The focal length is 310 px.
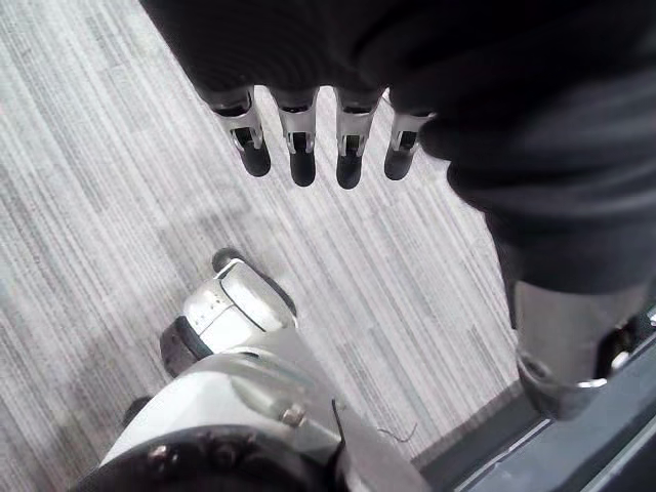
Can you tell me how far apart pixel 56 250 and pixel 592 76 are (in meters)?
0.694

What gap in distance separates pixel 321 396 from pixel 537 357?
4.29 inches

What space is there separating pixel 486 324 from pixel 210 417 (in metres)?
0.643

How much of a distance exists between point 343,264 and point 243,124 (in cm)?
48.8

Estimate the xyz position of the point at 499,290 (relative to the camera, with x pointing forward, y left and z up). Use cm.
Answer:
(66.3, -34.5, -7.6)

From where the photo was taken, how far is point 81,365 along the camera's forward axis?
513 millimetres

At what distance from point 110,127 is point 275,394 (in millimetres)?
622

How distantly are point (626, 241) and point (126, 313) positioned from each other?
639mm

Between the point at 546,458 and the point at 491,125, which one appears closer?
the point at 491,125

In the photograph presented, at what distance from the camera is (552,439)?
52.5 centimetres

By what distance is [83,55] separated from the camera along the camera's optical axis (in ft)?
1.799

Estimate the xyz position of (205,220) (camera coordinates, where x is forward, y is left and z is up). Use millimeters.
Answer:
(570, 242, 62)

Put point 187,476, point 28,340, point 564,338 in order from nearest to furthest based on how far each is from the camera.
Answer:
point 564,338, point 187,476, point 28,340

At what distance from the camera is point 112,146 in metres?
0.549

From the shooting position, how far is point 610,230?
61 mm

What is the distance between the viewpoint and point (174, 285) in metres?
0.552

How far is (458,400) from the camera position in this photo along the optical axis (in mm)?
629

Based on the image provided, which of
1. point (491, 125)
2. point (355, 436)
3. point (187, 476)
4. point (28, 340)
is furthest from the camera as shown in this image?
point (28, 340)

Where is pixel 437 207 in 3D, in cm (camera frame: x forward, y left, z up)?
(65.5, -21.0, 9.9)

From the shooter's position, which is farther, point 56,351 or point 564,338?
point 56,351

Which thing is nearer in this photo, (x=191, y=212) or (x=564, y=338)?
(x=564, y=338)

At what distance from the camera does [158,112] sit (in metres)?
0.568

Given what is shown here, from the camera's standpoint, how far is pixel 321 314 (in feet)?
1.953
